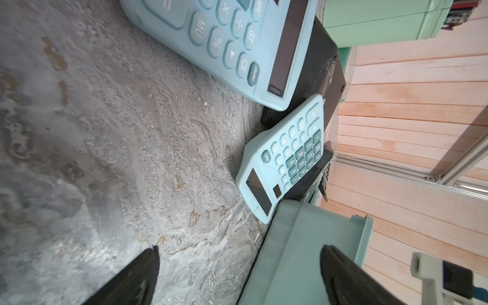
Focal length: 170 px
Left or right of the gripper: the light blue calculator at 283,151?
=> The answer is right.
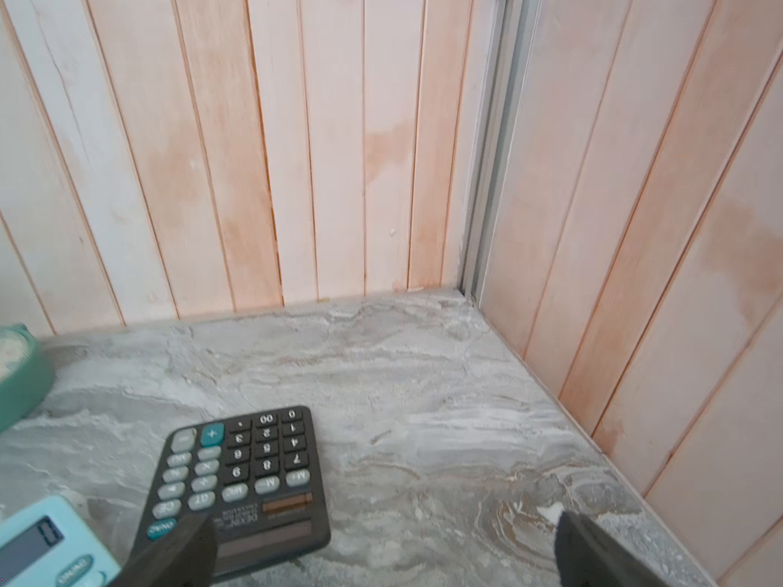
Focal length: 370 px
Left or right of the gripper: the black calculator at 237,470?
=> The answer is left.
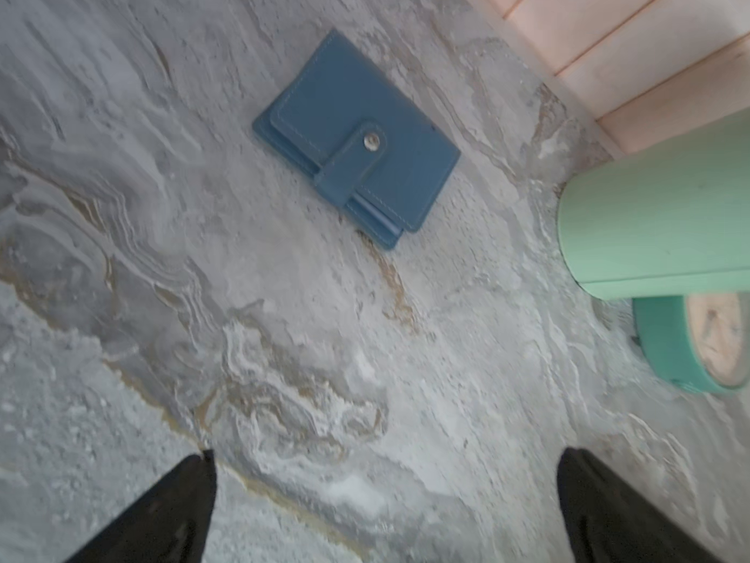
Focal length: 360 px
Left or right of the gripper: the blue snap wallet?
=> The answer is left.
